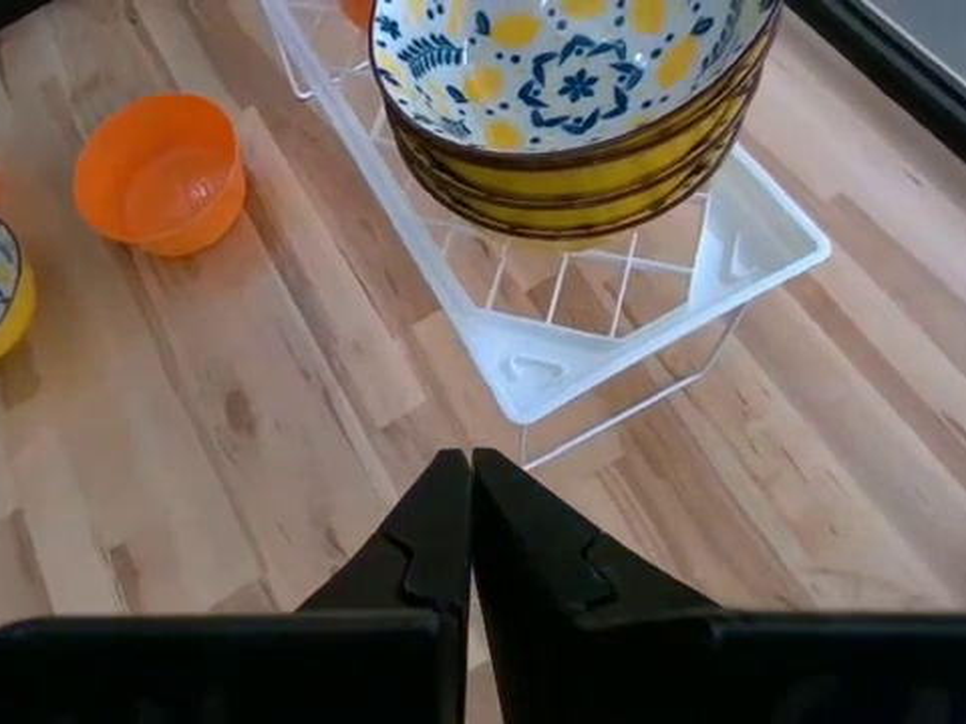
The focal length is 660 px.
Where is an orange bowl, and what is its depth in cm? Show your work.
Position in the image: (162, 188)
Edges: (75, 174), (244, 174)
Size in the image = 244 - 75 = 169 px
Physical size ≈ 12.1 cm
Depth = focal length × physical size / size in the image = 660 × 12.1 / 169 = 47.3 cm
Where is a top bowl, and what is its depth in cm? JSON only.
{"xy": [514, 77], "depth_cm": 23.4}
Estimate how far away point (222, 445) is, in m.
0.415
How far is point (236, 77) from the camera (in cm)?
51.5
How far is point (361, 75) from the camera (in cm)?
49.1
